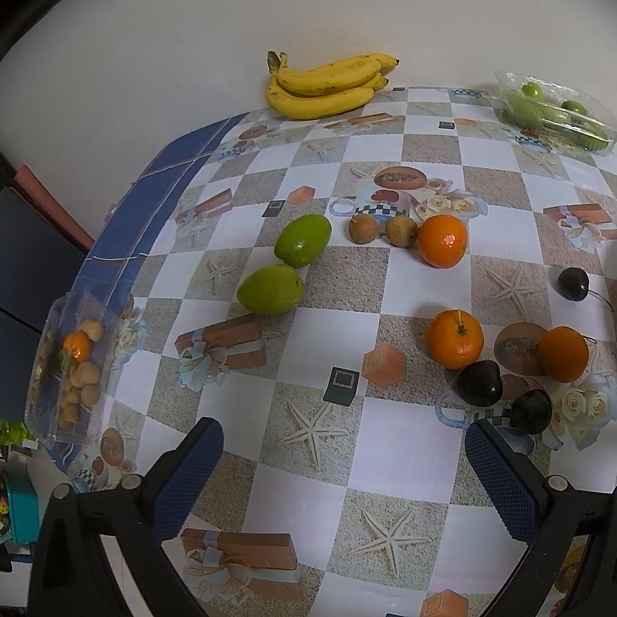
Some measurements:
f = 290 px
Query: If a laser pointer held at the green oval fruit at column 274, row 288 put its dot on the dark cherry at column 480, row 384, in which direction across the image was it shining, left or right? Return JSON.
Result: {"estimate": "right"}
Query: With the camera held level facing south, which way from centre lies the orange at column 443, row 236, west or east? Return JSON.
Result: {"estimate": "west"}
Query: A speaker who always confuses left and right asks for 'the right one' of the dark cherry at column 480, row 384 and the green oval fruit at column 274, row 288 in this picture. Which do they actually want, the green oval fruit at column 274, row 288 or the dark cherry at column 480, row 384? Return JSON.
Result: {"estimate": "the green oval fruit"}
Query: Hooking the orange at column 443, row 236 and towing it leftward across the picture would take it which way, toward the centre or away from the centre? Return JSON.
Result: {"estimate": "toward the centre"}
